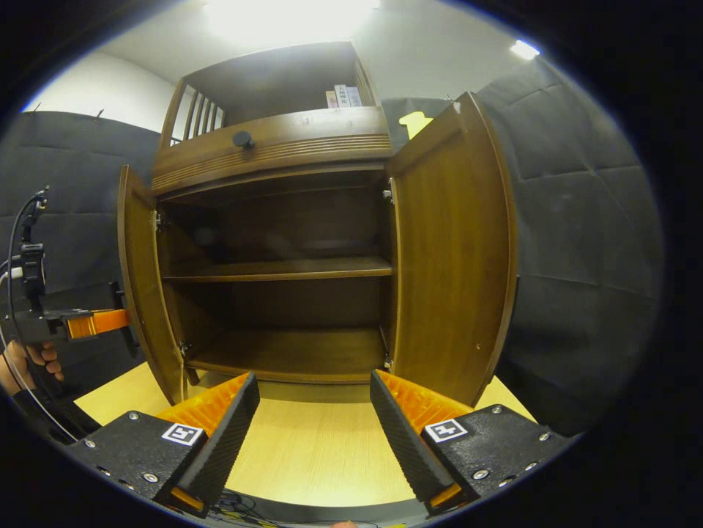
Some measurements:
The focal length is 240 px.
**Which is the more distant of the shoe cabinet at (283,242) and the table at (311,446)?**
That's the shoe cabinet.

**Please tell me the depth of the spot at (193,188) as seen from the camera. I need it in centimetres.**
Around 38.3 cm.

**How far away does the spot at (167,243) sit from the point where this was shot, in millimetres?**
Looks like 429 mm.

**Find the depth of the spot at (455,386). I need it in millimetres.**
Somewhere near 209 mm.

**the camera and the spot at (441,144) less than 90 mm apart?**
Nope

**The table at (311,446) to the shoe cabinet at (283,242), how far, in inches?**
26.1 in

